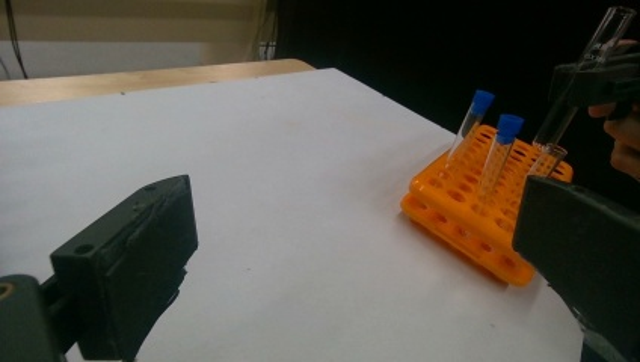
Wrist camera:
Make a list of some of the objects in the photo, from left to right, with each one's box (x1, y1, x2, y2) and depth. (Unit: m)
orange test tube rack: [400, 125, 574, 287], 0.284 m
test tube with blue cap: [445, 89, 495, 170], 0.293 m
test tube with blue cap: [478, 113, 524, 202], 0.243 m

